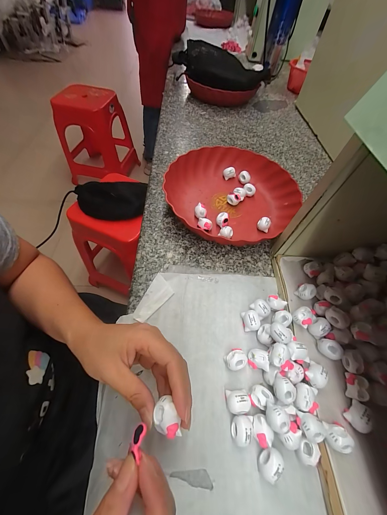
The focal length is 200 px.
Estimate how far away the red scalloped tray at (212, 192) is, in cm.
37.5
